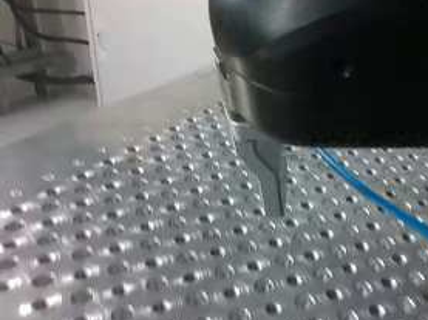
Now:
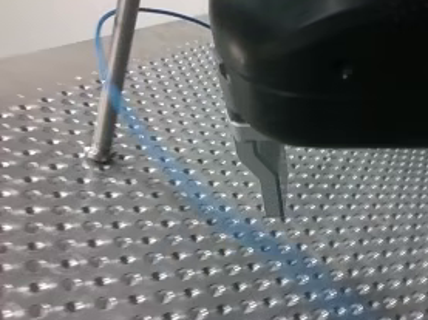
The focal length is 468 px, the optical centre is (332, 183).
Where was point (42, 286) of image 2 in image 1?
[257, 266]
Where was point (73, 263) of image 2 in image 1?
[278, 243]
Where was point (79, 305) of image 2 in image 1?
[297, 280]
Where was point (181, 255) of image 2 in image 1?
[376, 227]
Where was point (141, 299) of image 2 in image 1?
[353, 270]
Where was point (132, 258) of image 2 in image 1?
[330, 234]
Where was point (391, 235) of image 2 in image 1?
out of view
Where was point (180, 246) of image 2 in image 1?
[370, 219]
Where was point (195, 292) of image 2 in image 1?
[403, 260]
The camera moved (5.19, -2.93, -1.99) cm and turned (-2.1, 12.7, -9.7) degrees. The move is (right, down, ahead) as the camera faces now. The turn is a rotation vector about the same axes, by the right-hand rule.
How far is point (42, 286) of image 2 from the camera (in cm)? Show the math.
In image 1: (257, 266)
Lens distortion: small
Corrected for the turn = (257, 266) rotated by (2.1, -12.7, 9.7) degrees = (133, 230)
Disparity in x = 133 - 42 = 91 px
Pixels from centre = 133 - 332 = -199 px
Depth = (focal length · move right - pixels from centre · move ahead) / disparity = (468 · 5.19 - (-199) · (-1.99)) / 91 = (2428.92 - 396.01) / 91 = 2032.91 / 91 = 22.3 cm
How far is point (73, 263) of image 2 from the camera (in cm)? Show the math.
In image 1: (278, 243)
Lens distortion: small
Corrected for the turn = (278, 243) rotated by (2.1, -12.7, 9.7) degrees = (161, 209)
Disparity in x = 161 - 73 = 88 px
Pixels from centre = 161 - 332 = -171 px
Depth = (focal length · move right - pixels from centre · move ahead) / disparity = (468 · 5.19 - (-171) · (-1.99)) / 88 = (2428.92 - 340.29) / 88 = 2088.63 / 88 = 23.7 cm
